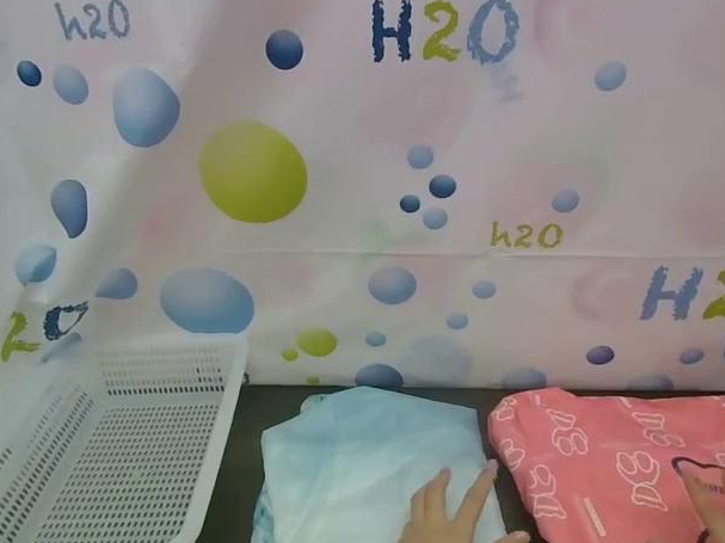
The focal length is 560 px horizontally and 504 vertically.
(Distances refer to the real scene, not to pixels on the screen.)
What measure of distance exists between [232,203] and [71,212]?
0.17m

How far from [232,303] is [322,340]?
0.13 meters

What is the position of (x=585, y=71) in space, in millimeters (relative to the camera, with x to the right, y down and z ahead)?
(207, -207, 541)

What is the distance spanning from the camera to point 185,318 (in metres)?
0.74

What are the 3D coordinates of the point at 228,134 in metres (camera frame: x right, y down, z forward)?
(-0.146, -0.164, 0.608)

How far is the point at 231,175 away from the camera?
2.077ft

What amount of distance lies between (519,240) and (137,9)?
460 mm

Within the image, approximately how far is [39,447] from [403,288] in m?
0.49

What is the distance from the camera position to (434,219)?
25.20 inches

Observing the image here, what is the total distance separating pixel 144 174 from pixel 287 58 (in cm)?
22.7

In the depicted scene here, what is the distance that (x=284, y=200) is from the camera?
644 mm

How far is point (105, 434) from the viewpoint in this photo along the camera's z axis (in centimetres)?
71.8

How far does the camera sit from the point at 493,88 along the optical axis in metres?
0.56

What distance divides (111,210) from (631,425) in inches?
25.12

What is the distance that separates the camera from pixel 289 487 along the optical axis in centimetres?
60.3

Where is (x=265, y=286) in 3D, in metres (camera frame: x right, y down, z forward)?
(-0.124, 0.021, 0.711)

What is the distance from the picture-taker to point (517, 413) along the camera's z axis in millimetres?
658

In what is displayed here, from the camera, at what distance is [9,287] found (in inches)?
23.90
